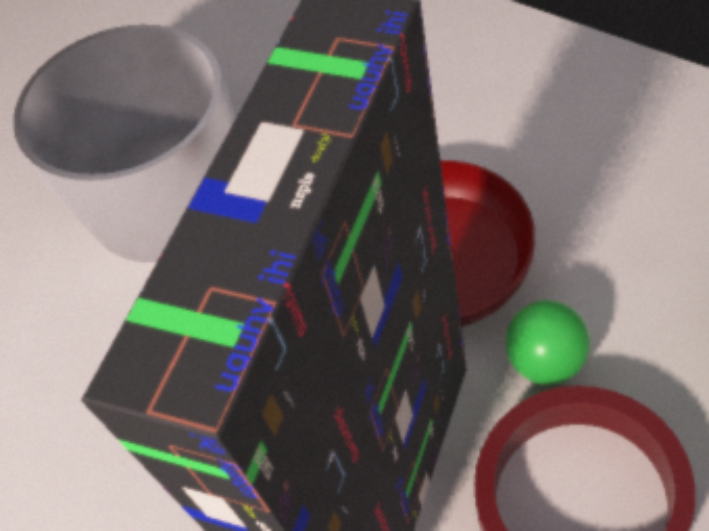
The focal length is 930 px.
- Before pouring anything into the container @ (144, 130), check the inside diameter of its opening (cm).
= 9.8
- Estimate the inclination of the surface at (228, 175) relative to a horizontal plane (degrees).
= 0
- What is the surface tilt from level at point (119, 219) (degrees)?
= 86
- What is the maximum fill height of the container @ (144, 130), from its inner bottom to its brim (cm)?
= 7.4
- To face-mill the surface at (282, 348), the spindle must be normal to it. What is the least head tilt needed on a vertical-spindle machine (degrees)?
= 90
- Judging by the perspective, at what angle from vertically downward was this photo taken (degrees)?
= 35
